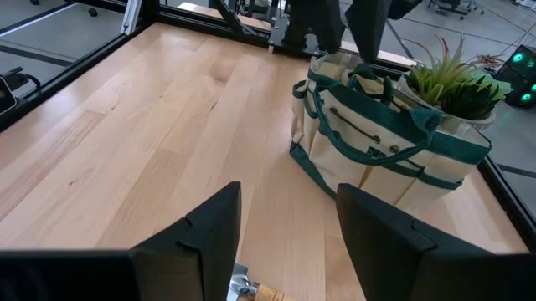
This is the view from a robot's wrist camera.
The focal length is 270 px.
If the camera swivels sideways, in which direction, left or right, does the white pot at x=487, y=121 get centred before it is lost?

right

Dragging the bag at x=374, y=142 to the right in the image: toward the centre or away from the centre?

away from the centre

